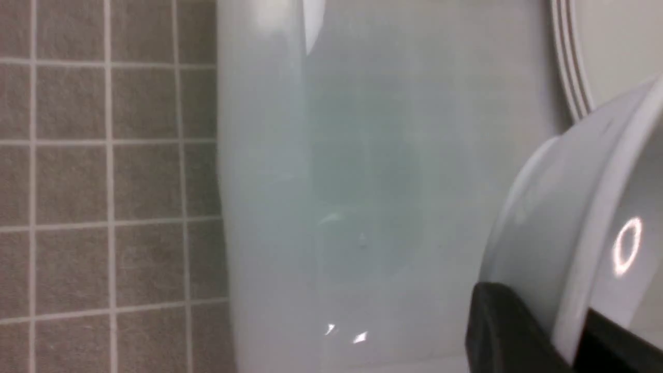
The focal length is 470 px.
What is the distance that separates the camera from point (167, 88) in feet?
0.930

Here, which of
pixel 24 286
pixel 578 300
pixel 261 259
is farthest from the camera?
pixel 24 286

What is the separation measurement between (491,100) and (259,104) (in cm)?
22.6

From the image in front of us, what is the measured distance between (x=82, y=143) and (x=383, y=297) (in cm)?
19.9

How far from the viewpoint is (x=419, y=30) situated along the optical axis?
328mm

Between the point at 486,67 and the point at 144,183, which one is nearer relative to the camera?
the point at 144,183

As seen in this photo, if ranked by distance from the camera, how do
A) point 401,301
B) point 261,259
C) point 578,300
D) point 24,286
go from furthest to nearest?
point 401,301
point 24,286
point 261,259
point 578,300

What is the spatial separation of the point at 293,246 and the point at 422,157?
0.600 ft

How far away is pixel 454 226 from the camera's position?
313 millimetres

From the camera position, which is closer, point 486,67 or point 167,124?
point 167,124

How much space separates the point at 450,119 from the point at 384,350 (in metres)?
0.160

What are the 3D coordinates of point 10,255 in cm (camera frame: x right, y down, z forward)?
(-17.6, 3.2, 25.0)

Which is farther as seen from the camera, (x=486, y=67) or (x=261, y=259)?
(x=486, y=67)

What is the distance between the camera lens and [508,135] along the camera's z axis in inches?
13.09

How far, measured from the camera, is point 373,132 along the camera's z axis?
1.016 feet

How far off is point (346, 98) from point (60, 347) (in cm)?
21.8

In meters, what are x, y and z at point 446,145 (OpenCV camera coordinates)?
(0.072, -0.034, 0.320)

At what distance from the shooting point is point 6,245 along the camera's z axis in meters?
0.250

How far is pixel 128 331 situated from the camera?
259 mm

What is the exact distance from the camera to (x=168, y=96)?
0.928 feet

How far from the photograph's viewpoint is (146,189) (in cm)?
27.2

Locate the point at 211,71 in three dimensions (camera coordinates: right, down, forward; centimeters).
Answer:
(-8.0, -7.6, 29.1)

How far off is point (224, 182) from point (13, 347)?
0.596ft
